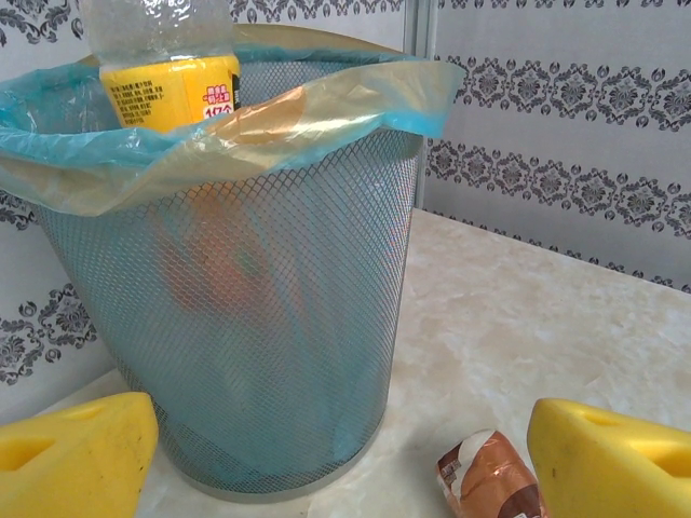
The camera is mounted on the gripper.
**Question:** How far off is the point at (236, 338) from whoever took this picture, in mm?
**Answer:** About 229 millimeters

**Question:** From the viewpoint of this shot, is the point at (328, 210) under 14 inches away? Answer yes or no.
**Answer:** Yes

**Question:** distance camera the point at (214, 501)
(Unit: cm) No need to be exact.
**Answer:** About 32 centimeters

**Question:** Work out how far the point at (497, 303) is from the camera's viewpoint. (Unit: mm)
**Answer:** About 515 millimeters

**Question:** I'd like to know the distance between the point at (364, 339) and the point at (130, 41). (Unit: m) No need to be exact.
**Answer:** About 0.21 meters

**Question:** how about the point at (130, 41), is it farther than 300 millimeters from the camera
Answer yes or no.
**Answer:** No

